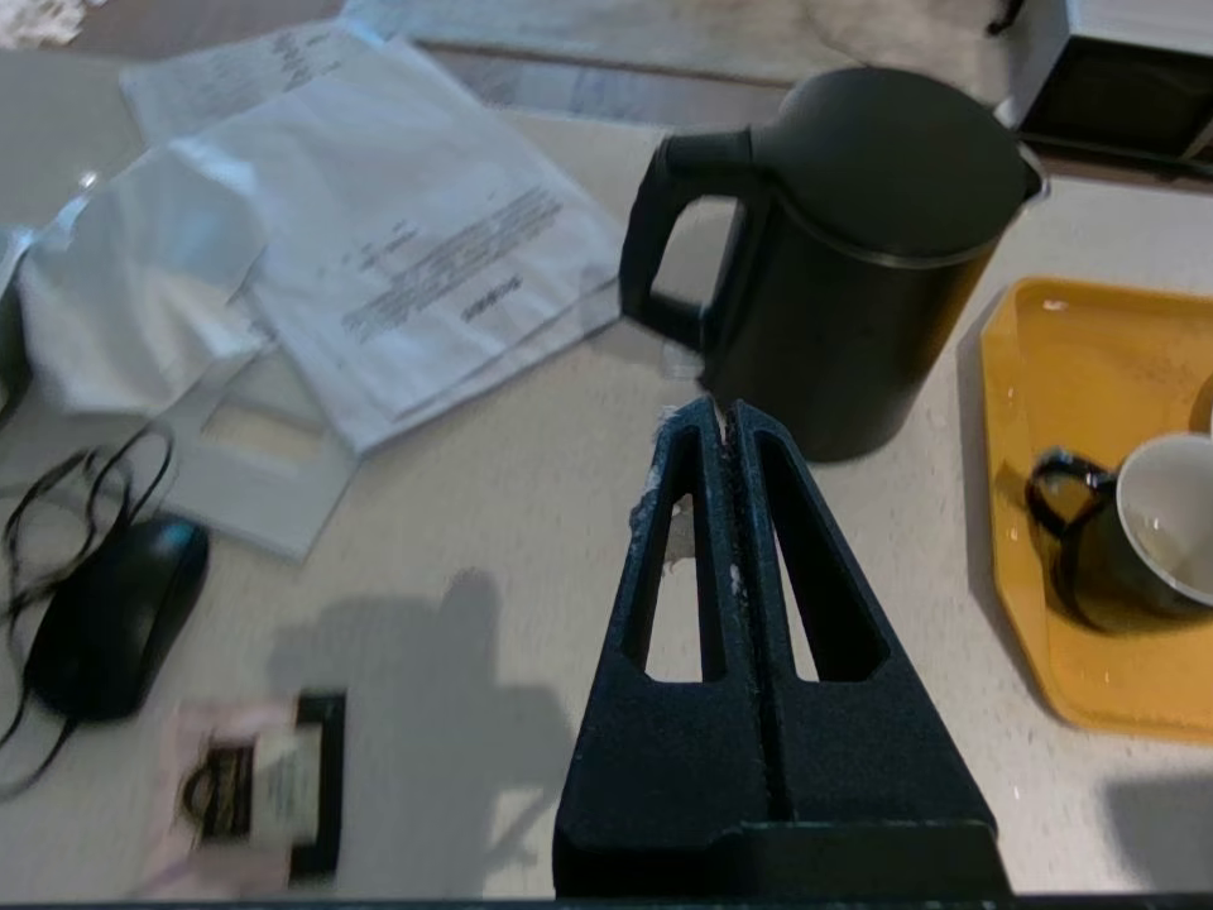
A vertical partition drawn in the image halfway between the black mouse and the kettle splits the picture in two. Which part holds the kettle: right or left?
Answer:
right
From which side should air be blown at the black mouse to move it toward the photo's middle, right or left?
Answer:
left
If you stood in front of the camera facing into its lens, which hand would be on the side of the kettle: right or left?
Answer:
left
